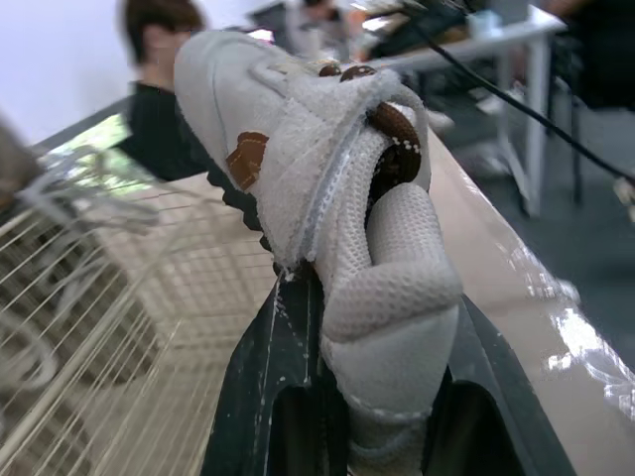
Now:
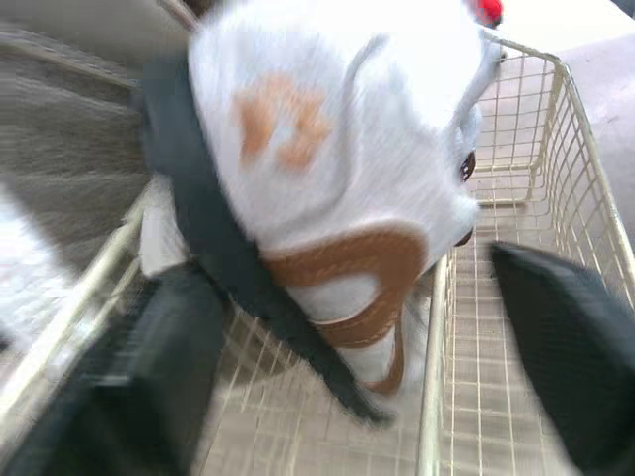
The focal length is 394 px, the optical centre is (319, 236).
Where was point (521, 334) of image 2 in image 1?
on the gripper
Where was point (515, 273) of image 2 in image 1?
on the gripper
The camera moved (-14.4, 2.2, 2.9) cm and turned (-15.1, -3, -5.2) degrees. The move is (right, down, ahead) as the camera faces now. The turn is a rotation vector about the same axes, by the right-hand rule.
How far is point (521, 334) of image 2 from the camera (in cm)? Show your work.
Same point in image 1: it moves with the camera, so can't triangulate
Depth by eye ≈ 8.5 cm
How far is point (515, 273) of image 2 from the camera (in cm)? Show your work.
Same point in image 1: it moves with the camera, so can't triangulate
Depth by eye ≈ 8.7 cm
